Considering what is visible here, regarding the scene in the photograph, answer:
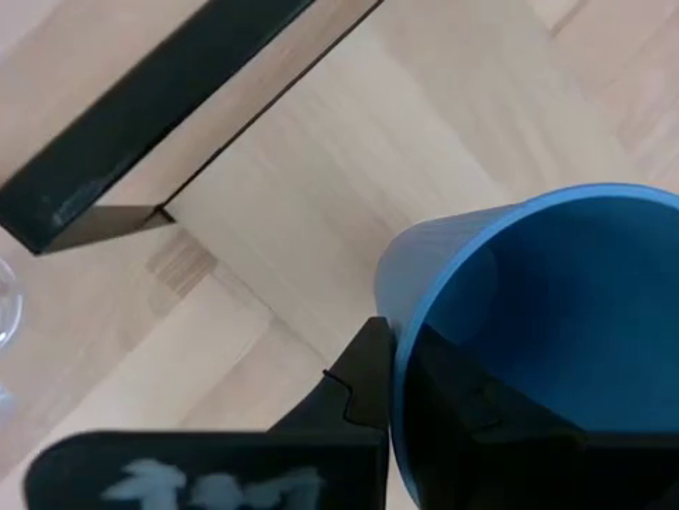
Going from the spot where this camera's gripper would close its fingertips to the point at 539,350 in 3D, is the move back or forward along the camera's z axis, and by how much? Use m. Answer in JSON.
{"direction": "forward", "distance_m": 0.045}

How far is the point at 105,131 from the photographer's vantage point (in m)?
0.072

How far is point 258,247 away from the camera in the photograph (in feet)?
0.700

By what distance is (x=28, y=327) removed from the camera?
0.777 ft

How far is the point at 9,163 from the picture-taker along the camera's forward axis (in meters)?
0.226

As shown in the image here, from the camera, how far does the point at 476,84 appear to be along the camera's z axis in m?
0.226

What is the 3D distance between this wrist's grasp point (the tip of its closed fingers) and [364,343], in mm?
23

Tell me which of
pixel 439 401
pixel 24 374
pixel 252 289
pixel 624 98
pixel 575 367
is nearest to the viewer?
pixel 439 401

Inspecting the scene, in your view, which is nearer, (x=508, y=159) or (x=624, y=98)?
(x=508, y=159)

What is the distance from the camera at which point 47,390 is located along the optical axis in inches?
9.53

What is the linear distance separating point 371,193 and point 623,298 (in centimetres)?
12.2

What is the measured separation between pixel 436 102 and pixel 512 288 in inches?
4.01

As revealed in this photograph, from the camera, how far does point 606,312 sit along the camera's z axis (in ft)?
0.439

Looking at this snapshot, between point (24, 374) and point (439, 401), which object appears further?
point (24, 374)

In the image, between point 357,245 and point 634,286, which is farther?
point 357,245

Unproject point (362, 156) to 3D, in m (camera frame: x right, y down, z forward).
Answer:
(0.011, -0.047, 0.218)

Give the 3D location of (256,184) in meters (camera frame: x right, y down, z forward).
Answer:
(-0.038, -0.032, 0.210)

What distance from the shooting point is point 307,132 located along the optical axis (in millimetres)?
211

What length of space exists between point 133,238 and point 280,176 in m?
0.091

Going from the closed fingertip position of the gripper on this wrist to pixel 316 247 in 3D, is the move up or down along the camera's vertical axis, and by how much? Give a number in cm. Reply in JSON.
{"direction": "up", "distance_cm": 2.3}

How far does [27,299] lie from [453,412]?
0.246 metres

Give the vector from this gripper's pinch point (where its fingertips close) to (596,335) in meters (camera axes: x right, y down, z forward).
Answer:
(0.066, 0.005, 0.028)

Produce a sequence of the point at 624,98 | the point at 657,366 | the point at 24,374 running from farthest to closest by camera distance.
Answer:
the point at 624,98, the point at 24,374, the point at 657,366

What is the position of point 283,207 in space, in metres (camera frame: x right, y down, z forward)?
(-0.026, -0.022, 0.214)

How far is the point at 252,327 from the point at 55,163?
0.650 ft

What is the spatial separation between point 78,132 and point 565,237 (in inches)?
5.15

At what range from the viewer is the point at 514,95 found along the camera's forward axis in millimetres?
231
